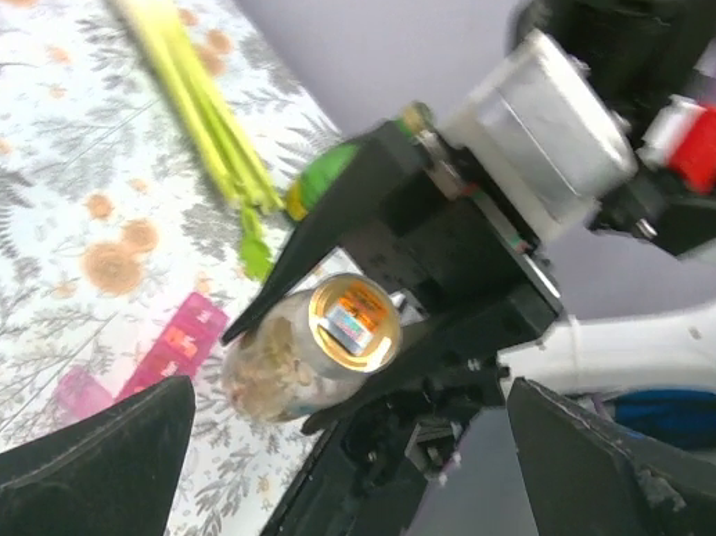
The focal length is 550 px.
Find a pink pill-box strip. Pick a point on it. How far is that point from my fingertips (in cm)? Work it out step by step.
Where the fingertips would meet: pixel (351, 390), depth ~ 14.9 cm
Pink pill-box strip: pixel (180, 351), depth ~ 42.9 cm
Ahead = object depth - fingertip depth = 42.9 - 14.9 = 28.0 cm
Right of the fingertips ~ -13.7 cm
Down from the fingertips ~ 0.3 cm
Distance = sqrt(ahead**2 + right**2 + down**2) = sqrt(28.0**2 + (-13.7)**2 + 0.3**2) = 31.2 cm
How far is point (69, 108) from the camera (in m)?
0.459
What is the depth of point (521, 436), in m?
0.138
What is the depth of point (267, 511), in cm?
45.7
